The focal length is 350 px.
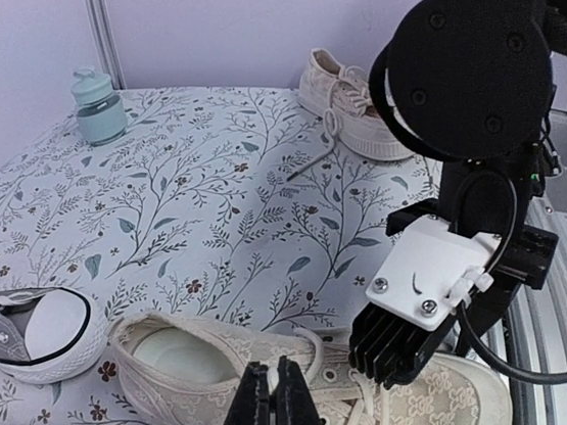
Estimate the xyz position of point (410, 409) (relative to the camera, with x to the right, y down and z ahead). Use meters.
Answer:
(0.075, 0.115, 0.174)

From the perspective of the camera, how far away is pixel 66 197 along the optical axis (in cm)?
39.8

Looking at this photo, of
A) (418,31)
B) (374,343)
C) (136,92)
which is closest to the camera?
(418,31)

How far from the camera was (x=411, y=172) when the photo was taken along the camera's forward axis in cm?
40.3

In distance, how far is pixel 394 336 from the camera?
13.2 cm

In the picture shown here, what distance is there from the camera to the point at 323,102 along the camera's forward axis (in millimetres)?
480

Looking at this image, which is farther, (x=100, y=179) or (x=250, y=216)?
(x=100, y=179)

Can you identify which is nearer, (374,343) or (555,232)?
(374,343)

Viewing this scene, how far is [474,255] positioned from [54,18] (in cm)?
77.6

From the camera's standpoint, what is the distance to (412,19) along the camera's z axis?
10.2cm

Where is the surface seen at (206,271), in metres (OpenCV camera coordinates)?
(-0.068, 0.053, 0.305)

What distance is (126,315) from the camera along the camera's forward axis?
27.0 centimetres

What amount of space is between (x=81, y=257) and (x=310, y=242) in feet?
0.771

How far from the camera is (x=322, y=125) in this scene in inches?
19.64

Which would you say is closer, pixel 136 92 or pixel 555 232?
pixel 555 232

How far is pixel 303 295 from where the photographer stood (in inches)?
11.10

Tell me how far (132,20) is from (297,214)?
60.3cm

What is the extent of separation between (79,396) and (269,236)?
0.223 m

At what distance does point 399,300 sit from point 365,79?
41.8 cm

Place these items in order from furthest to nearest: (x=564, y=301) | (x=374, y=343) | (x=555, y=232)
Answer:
(x=555, y=232) → (x=564, y=301) → (x=374, y=343)

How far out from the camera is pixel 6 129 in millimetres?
475

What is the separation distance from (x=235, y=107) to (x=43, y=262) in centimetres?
38.2

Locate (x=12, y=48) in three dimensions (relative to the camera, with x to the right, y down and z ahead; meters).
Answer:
(-0.484, -0.290, 0.443)
